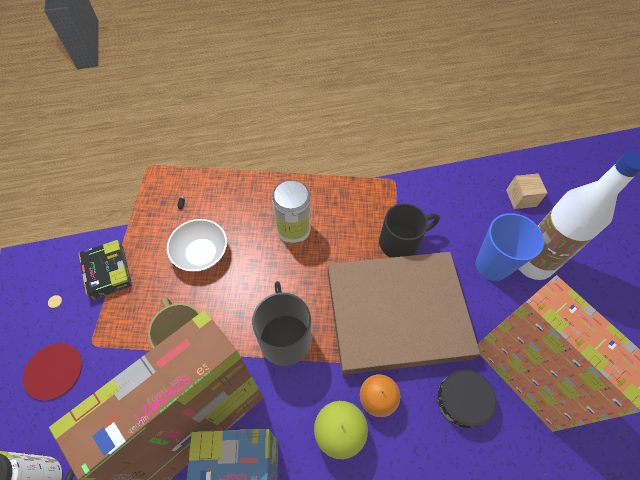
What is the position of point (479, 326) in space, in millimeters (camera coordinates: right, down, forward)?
(282, 153, 779)

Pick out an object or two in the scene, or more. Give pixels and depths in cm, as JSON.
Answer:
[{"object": "coaster", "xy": [52, 371], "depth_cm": 72.8}]

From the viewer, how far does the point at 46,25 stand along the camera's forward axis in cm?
213.2

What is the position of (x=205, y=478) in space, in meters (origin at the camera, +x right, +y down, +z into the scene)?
(-0.134, 0.279, 0.516)

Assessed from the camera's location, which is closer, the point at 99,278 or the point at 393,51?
the point at 99,278

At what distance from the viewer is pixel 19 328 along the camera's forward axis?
2.514 ft

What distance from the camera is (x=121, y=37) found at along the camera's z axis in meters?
2.096

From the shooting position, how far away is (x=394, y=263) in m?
0.798

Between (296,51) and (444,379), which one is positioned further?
(296,51)

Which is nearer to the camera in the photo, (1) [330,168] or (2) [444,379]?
(2) [444,379]

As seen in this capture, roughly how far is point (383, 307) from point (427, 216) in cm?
18.8

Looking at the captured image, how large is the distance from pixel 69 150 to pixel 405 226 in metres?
1.503

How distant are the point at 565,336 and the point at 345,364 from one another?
12.58 inches

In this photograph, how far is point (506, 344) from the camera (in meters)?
0.666

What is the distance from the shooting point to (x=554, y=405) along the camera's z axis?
0.649 metres

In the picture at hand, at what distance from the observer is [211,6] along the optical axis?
2221mm

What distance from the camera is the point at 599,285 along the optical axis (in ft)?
2.693

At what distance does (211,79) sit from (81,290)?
4.648 ft
